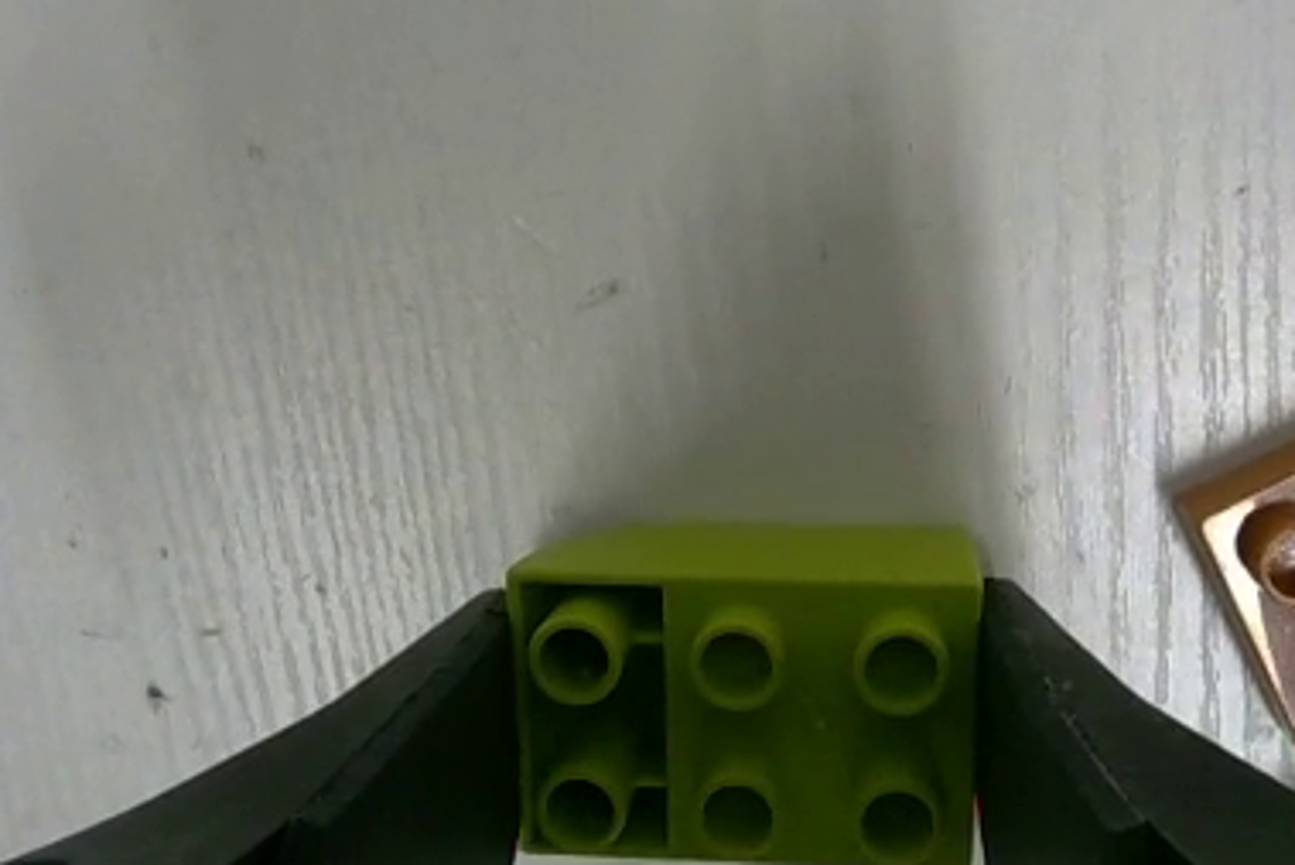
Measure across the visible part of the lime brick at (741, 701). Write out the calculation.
Physical span ≈ 3.4 cm
Endpoints: (737, 858), (746, 527)
Span in the image = sqrt((746 - 737)^2 + (858 - 527)^2) = 331 px
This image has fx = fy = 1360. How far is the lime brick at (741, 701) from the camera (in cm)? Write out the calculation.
Depth = focal length * physical span / span in the image = 1360 * 3.4 / 331 = 14.0 cm
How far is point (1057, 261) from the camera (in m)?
0.144
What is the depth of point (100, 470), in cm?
15.4
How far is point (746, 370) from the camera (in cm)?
14.8
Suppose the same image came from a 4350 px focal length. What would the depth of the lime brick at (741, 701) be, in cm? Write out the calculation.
Depth = focal length * physical span / span in the image = 4350 * 3.4 / 331 = 44.7 cm
